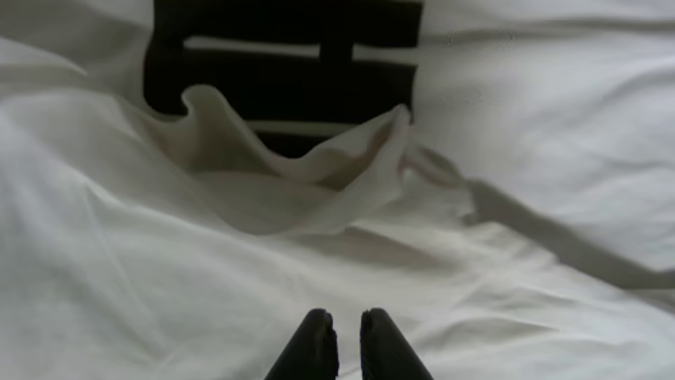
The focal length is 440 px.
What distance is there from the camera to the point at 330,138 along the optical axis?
142 mm

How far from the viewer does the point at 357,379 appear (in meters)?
0.16

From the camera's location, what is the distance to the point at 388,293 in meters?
0.15

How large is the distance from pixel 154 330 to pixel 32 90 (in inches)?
3.31

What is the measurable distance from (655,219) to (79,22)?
0.21 m

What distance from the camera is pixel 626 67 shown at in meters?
0.15

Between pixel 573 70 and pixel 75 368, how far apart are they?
0.20 metres

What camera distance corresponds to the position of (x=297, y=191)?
0.463ft

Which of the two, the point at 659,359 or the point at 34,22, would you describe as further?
the point at 659,359

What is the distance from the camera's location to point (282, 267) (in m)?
0.15

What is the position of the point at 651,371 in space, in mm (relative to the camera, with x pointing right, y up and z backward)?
(126, -73, -173)

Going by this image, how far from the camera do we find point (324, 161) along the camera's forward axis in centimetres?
13.9

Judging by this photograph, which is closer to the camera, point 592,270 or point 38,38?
point 38,38

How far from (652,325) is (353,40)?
15.5 centimetres

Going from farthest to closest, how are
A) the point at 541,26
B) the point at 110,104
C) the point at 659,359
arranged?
the point at 659,359 > the point at 541,26 > the point at 110,104

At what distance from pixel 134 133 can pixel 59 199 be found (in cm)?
3.2

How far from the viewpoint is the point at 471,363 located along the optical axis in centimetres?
16.1

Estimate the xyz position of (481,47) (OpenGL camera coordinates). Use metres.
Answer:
(0.049, 0.048, -0.146)

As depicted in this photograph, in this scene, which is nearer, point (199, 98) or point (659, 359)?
point (199, 98)

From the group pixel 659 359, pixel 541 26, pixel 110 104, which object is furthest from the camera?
pixel 659 359

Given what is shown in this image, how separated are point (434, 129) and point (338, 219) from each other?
0.148 ft

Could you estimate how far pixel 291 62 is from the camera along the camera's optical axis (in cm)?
13.8

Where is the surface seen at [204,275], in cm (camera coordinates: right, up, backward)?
(-4.5, -2.9, -14.8)
